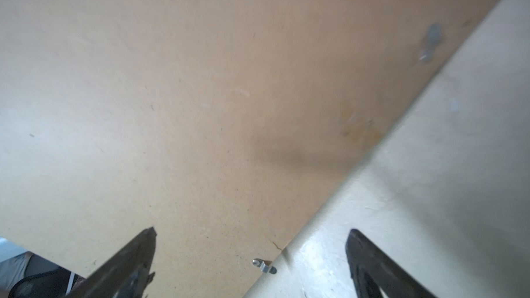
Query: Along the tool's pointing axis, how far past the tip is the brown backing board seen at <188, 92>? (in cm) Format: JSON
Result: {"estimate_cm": 8.7}
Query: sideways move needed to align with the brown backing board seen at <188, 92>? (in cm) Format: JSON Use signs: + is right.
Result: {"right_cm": -4.6}
